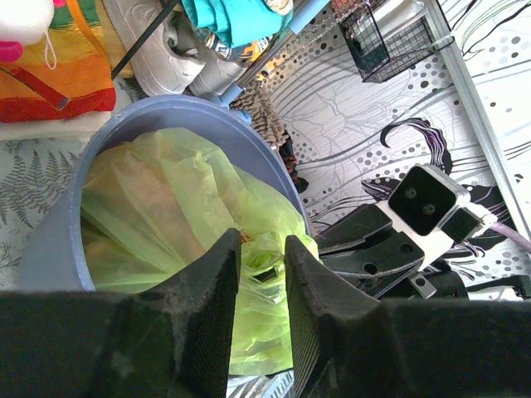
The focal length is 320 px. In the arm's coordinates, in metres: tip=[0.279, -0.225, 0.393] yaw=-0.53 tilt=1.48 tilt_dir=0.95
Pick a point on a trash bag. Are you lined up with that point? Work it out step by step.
Trash bag: pixel (164, 192)
Spot straight below the gripper: (146, 279)
Offset right in the image ≈ -0.007 m, after correcting for the viewing angle (in raw pixels, the point is right of the landing spot)
Offset up in the image ≈ 0.059 m
Image right, in the arm's axes = (cos(yaw), sin(yaw)) = (cos(-0.53), sin(-0.53)) = (0.863, -0.506)
Image up, in the arm's axes = (-sin(yaw), cos(yaw)) = (0.506, 0.863)
Move = offset right × image right + offset up × image up = -0.007 × (0.863, -0.506) + 0.059 × (0.506, 0.863) = (0.024, 0.054) m
Target = tip + move = (0.279, -0.225) + (0.024, 0.054) = (0.303, -0.171) m
Distance to move = √(0.024² + 0.054²) = 0.059 m
Lined up (within 0.02 m)? 0.059 ≥ 0.02, so no
